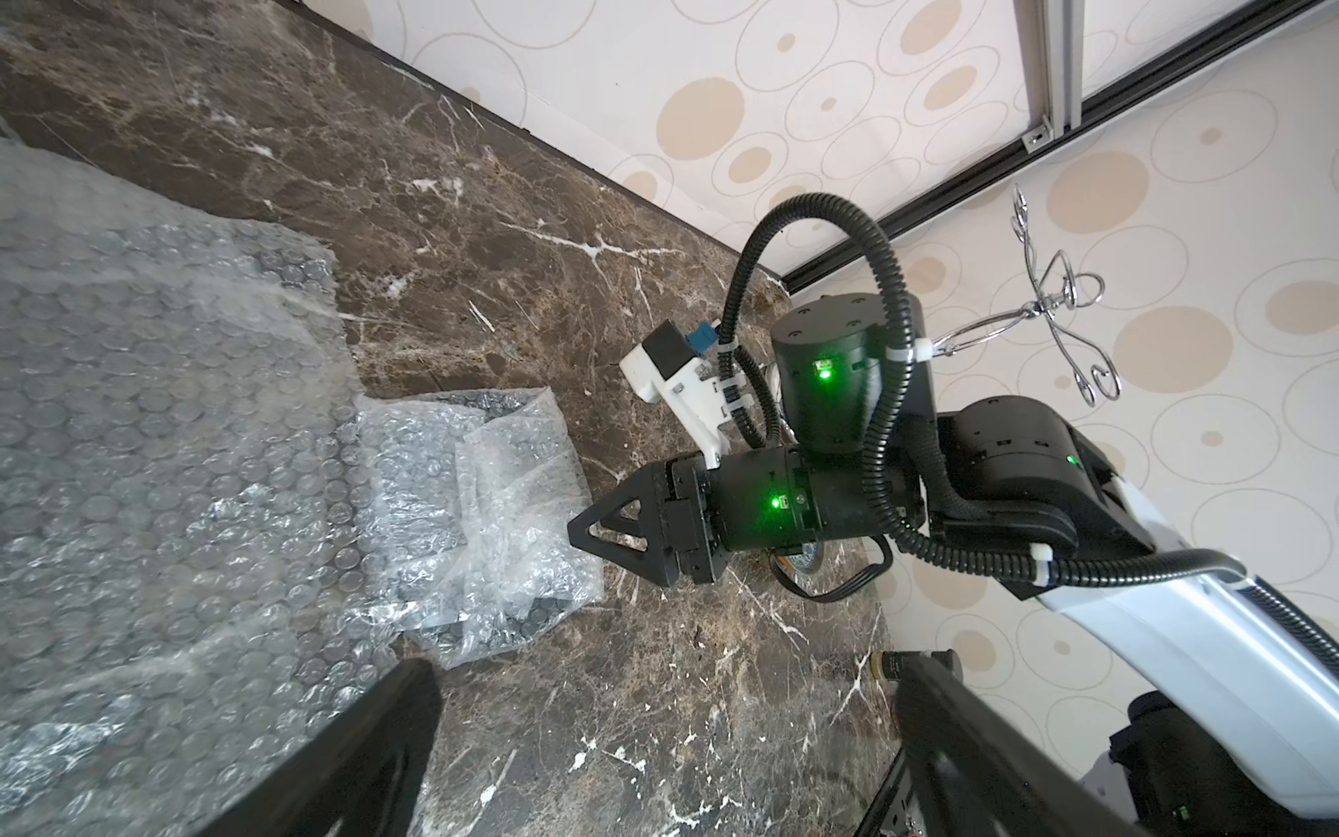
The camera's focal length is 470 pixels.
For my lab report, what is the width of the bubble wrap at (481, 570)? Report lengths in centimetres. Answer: 11.3cm
